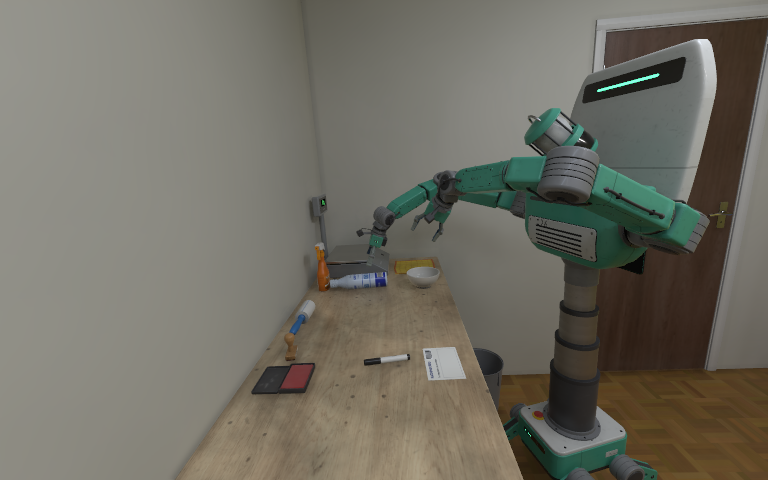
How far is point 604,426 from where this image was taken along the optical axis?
4.046ft

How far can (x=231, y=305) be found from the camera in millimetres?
873

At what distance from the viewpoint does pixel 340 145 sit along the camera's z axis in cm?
185.7

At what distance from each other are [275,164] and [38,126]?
819mm

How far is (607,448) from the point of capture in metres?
1.178

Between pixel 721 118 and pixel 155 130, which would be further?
pixel 721 118

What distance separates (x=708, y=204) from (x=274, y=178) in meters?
2.330

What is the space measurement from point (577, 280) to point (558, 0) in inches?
57.65

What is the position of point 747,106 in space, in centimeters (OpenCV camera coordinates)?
(191.4, -70.3, 171.4)

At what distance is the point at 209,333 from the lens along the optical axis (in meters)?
0.770

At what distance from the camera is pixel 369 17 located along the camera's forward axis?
1.696 m

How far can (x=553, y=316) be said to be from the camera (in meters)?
2.044

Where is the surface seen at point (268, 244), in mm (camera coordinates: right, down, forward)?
(-402, 16, 1131)

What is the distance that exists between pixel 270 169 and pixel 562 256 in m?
1.060

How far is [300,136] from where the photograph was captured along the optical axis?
156.8cm

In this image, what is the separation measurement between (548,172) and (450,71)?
1.308 m

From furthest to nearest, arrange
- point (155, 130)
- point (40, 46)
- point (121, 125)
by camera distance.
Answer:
1. point (155, 130)
2. point (121, 125)
3. point (40, 46)

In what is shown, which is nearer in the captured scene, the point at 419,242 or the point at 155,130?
the point at 155,130

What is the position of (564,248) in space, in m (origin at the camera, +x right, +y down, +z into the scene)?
(0.585, 0.028, 1.055)

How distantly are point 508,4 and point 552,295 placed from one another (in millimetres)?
1632

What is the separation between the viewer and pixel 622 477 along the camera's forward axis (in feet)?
3.701

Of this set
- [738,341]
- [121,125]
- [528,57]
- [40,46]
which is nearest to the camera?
[40,46]
